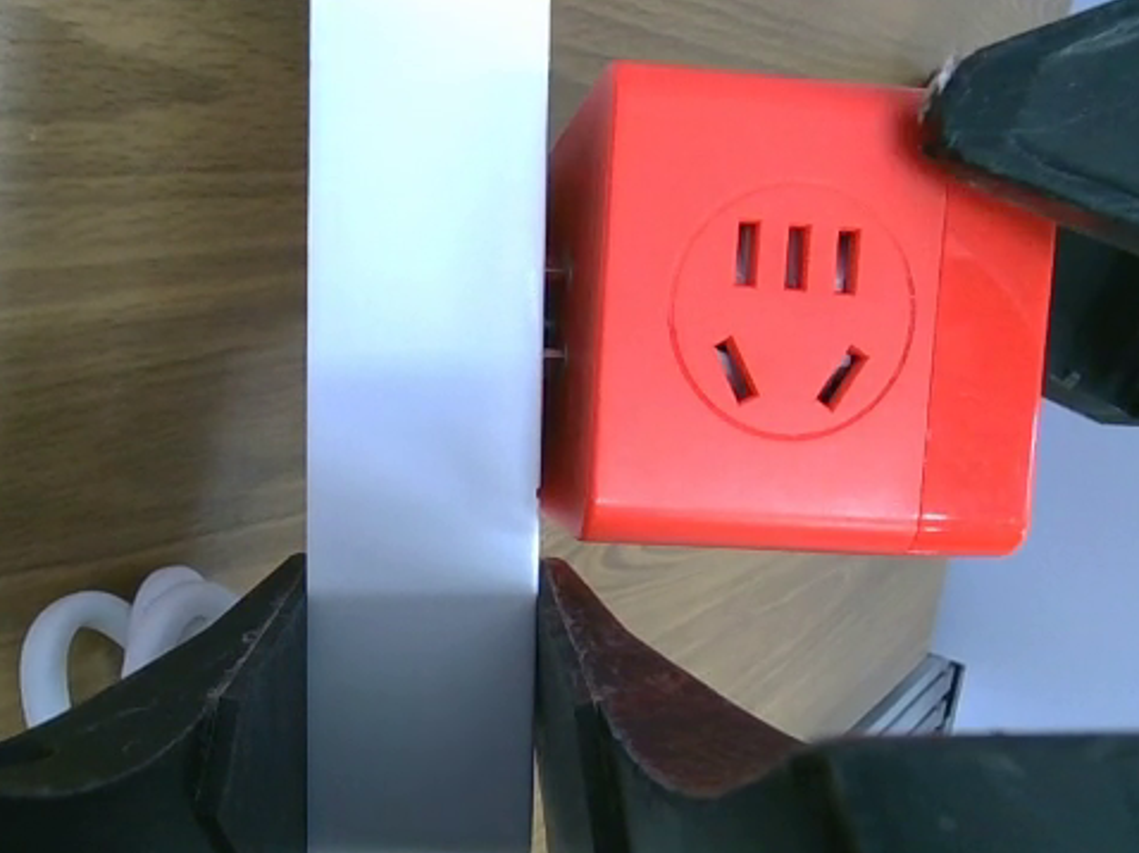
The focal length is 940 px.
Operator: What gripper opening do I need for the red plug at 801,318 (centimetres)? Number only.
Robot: 6.1
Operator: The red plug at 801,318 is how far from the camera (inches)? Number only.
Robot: 4.4
